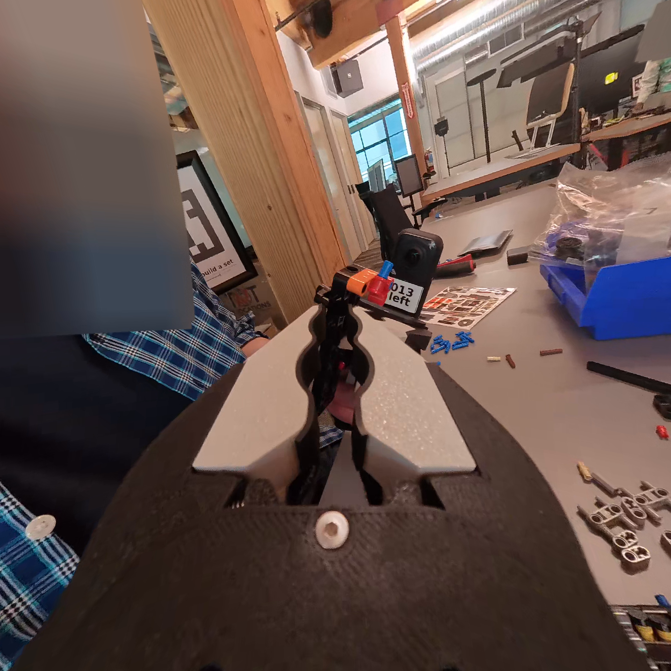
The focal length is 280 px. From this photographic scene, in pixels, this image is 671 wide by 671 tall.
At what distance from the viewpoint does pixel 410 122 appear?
419.0 centimetres

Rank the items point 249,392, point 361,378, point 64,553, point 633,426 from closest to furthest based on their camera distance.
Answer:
point 249,392 → point 361,378 → point 64,553 → point 633,426

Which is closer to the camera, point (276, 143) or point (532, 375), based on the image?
point (532, 375)

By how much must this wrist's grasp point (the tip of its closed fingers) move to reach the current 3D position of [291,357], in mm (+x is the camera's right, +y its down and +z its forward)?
(-16, 22, -56)

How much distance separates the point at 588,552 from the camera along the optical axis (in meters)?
0.191

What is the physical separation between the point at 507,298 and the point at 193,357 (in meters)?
0.530

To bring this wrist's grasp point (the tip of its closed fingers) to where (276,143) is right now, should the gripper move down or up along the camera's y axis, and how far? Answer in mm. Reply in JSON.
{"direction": "up", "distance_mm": 380}

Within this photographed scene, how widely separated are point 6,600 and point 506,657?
221 mm

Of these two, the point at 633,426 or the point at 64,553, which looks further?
the point at 633,426

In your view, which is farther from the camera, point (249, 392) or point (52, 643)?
point (249, 392)

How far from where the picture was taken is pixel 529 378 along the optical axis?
1.110ft

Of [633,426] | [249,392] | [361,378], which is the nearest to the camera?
[249,392]

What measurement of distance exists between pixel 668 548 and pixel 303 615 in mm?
276

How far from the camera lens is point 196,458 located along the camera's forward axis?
0.065 m

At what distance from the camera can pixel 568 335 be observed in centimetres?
38.0

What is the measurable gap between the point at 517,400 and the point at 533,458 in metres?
0.076

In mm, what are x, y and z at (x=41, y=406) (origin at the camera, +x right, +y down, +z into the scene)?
(-199, 48, 191)

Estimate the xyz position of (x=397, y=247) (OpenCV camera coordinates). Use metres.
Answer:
(0.060, -0.086, 0.275)

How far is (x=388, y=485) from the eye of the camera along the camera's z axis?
0.072 metres

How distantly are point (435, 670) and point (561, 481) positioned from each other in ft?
0.901

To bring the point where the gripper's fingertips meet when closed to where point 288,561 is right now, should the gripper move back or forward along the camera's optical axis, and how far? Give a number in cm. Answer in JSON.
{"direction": "back", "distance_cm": 10.7}

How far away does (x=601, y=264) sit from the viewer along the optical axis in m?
0.380

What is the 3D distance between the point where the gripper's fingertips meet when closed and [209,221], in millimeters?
677

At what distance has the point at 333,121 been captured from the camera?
16.312 ft

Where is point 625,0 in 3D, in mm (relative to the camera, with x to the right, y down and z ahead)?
(4596, -5299, 4458)

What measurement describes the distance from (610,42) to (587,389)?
23.489 feet

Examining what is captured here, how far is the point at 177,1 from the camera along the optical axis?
1.666 feet
